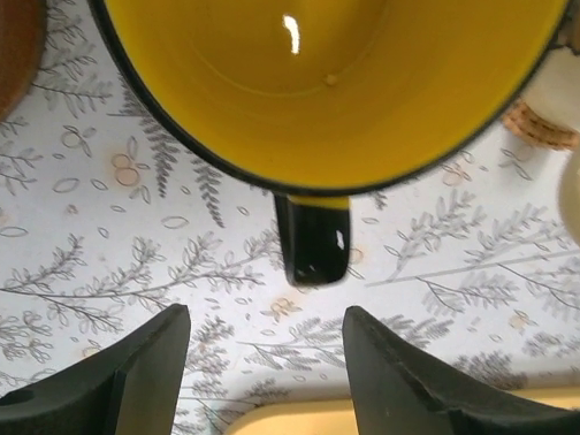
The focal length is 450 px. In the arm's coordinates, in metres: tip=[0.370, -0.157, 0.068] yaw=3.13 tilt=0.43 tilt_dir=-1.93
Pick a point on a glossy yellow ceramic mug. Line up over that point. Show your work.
Glossy yellow ceramic mug: at (320, 86)
Where the gripper would land: (246, 241)
Gap right in the picture ≈ 0.026 m
Gap up in the picture ≈ 0.066 m
Picture right, in the arm's axes = (cos(yaw), sin(yaw)) = (cos(3.13), sin(3.13)) = (-1.000, 0.012)
Picture up, in the arm's axes = (-sin(yaw), cos(yaw)) = (-0.012, -1.000)
Move = gap right * picture right + gap up * picture up = 0.026 * (-1.000, 0.012) + 0.066 * (-0.012, -1.000) = (-0.027, -0.066) m
New position = tip + move = (0.370, -0.157) + (-0.027, -0.066) = (0.343, -0.223) m
Length of the move = sqrt((-0.027)^2 + (-0.066)^2) = 0.071 m
Lined up already (within 0.02 m)? 0.071 >= 0.02, so no
